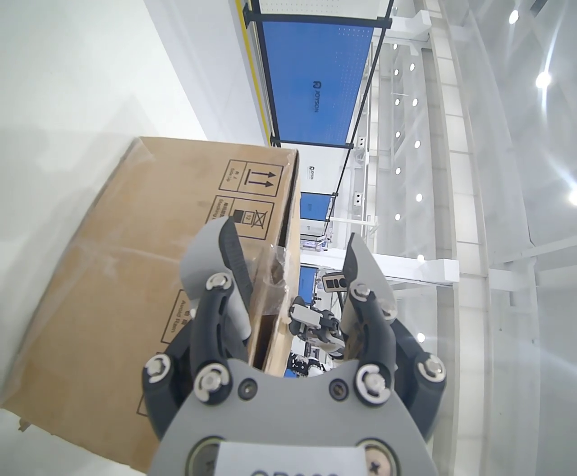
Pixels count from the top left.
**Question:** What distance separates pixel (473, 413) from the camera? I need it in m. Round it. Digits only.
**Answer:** 5.4

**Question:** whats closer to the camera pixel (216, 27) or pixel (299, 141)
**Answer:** pixel (216, 27)

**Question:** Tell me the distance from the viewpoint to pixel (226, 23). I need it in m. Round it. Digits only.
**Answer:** 1.4

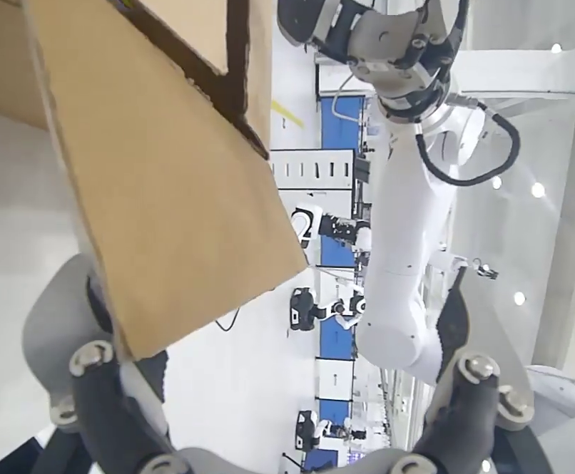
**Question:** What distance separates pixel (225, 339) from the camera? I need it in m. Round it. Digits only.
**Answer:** 2.5

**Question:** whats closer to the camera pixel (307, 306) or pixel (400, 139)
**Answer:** pixel (400, 139)

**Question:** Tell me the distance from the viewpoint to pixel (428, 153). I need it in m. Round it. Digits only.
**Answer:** 0.4

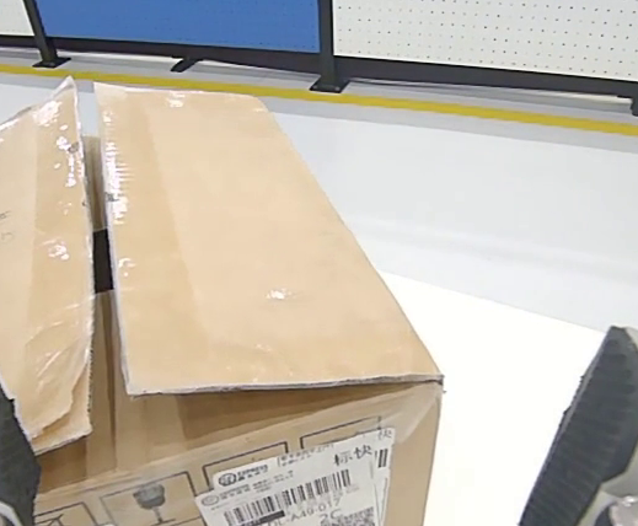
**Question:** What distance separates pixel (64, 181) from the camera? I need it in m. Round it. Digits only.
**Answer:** 0.3

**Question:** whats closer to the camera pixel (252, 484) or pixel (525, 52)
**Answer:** pixel (252, 484)

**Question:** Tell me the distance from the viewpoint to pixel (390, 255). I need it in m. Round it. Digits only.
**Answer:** 1.5

